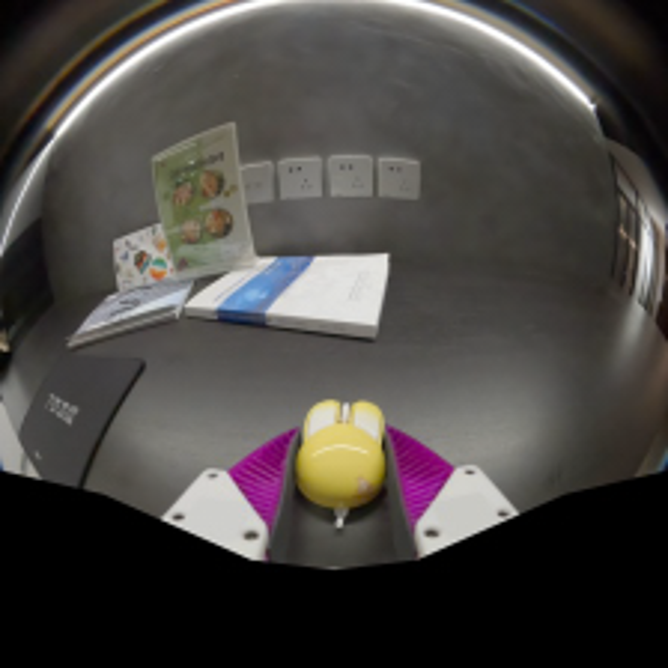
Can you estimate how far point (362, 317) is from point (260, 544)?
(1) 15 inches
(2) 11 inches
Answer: (2) 11 inches
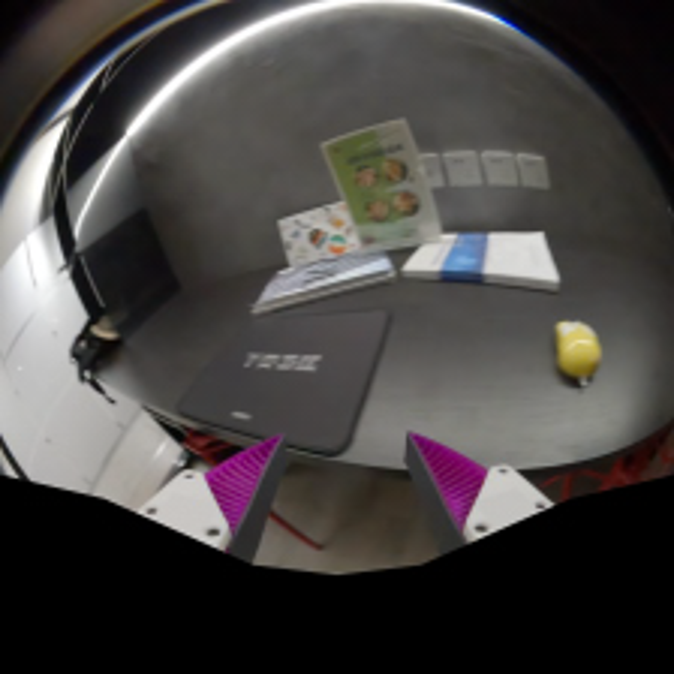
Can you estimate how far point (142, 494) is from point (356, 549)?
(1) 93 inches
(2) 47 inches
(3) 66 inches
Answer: (3) 66 inches
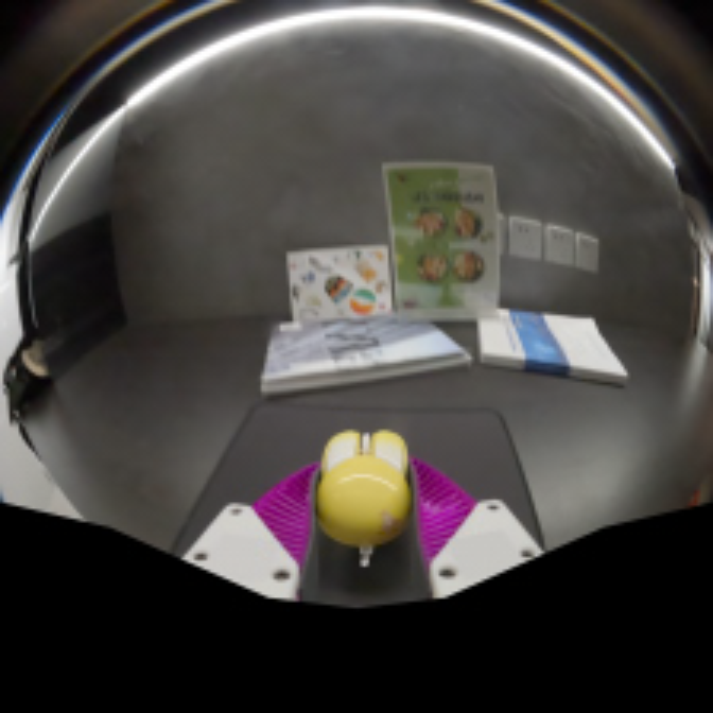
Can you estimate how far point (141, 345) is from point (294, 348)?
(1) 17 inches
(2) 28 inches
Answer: (1) 17 inches
